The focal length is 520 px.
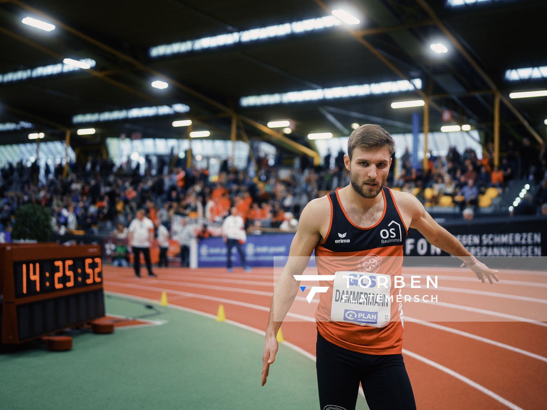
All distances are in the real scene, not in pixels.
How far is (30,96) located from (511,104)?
25350 millimetres

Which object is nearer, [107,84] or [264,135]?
[107,84]

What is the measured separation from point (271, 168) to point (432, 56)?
10482mm

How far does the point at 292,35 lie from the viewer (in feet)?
61.0

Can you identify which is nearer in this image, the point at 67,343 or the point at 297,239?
the point at 297,239

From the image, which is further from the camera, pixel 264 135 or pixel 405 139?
pixel 405 139

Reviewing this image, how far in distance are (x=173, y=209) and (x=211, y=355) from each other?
13.4 m

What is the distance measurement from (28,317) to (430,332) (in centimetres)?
542

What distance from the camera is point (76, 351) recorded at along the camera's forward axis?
6680 millimetres

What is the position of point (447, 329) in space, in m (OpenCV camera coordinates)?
(2.54, 1.82, 7.66)

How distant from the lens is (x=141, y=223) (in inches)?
557

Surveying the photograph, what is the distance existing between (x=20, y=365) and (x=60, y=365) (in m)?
0.44

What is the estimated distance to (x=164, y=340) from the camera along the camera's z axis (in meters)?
7.41

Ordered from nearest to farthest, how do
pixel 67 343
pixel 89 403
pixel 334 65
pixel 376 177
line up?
1. pixel 376 177
2. pixel 89 403
3. pixel 67 343
4. pixel 334 65

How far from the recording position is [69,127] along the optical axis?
34.4 metres

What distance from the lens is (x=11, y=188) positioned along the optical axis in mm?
32567

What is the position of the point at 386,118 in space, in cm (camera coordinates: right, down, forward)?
(670, -513, 3112)

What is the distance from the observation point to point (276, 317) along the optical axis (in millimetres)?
2689

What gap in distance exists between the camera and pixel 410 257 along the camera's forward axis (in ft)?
41.5

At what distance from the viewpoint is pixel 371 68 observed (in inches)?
864

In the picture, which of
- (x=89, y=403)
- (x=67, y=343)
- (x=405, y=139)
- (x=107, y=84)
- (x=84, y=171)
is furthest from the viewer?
(x=405, y=139)

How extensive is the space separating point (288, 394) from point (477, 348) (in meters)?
2.88

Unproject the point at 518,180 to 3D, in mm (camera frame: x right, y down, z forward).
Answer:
(8324, -834, 17810)
